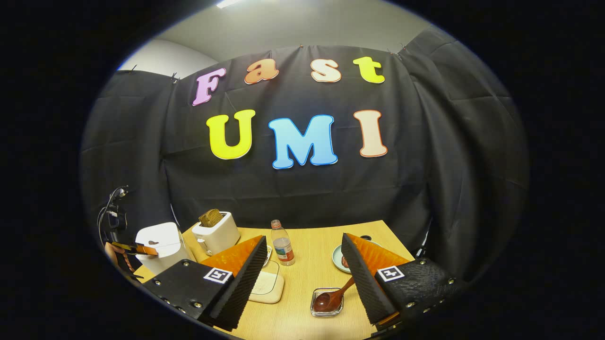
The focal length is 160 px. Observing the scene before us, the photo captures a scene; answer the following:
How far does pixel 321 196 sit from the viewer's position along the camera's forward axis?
31.19 inches

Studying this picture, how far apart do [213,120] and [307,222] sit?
2.876ft

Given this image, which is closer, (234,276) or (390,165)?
(234,276)

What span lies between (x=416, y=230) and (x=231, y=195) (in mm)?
1167

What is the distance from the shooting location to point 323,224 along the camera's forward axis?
0.807m

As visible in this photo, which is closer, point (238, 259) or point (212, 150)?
point (238, 259)

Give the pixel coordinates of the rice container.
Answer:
(267,285)

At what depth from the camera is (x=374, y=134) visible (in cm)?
75.0

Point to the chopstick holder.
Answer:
(325, 313)

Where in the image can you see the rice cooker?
[158,240]

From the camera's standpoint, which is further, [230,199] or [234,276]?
[230,199]

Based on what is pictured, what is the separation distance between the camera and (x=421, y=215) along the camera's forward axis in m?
0.692

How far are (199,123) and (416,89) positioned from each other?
144.3cm

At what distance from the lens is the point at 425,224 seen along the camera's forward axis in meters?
0.684

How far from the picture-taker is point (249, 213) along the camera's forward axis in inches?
32.02

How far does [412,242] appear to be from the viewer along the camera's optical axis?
707mm

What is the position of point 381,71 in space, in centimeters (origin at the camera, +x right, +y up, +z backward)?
(53.3, 78.4, -70.8)

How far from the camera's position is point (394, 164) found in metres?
0.746

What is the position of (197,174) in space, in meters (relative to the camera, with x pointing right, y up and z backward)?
(-0.658, -0.014, -0.774)

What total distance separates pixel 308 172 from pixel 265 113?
43.6cm
